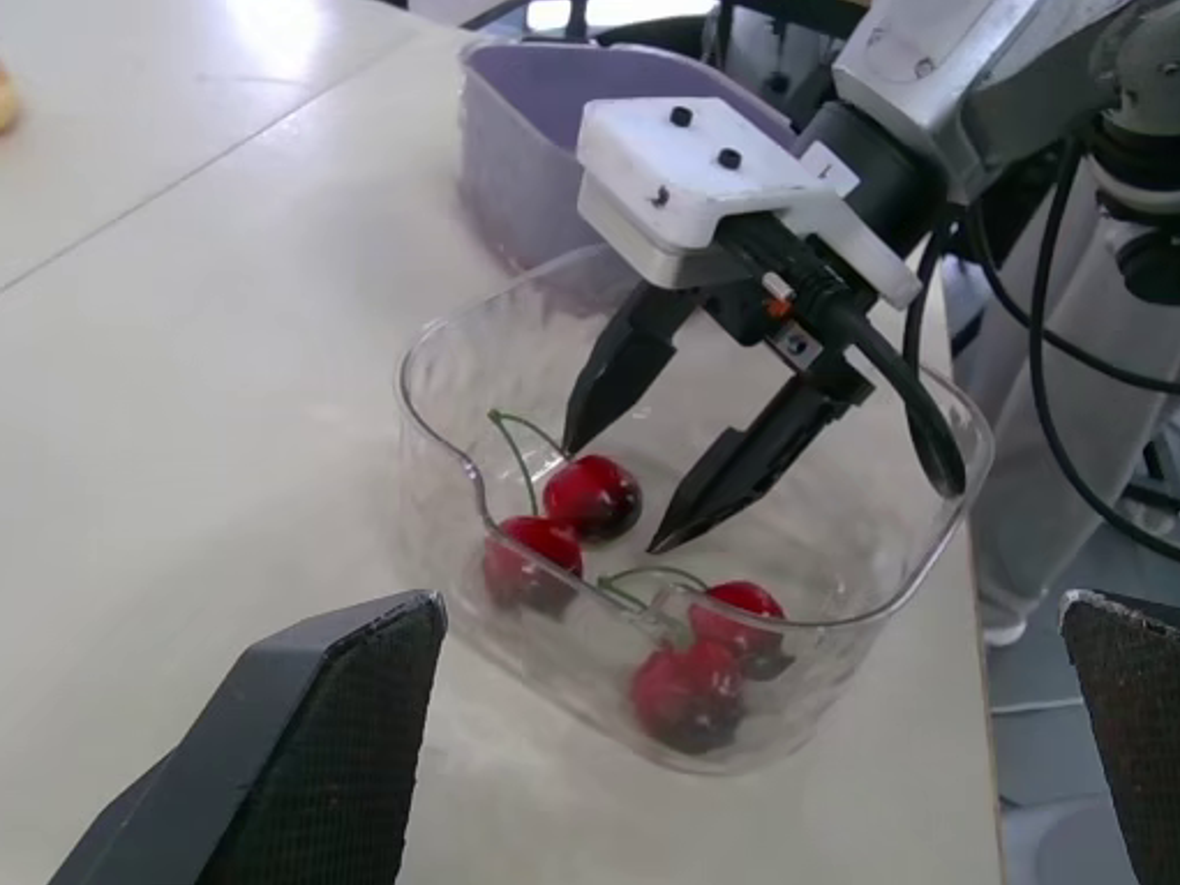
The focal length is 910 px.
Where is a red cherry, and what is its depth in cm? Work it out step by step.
Position in the image: (594, 495)
Edge pixels: (557, 472), (631, 523)
Size in pixels = sqrt((631 - 557)^2 + (523 - 472)^2) = 90 px
Actual size: about 3.1 cm
Distance = focal length * actual size / size in pixels = 910 * 3.1 / 90 = 31.3 cm
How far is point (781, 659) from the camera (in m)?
0.258
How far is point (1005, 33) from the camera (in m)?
0.230
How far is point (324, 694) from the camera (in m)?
0.072
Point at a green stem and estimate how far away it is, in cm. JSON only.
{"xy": [497, 419], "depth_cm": 33.3}
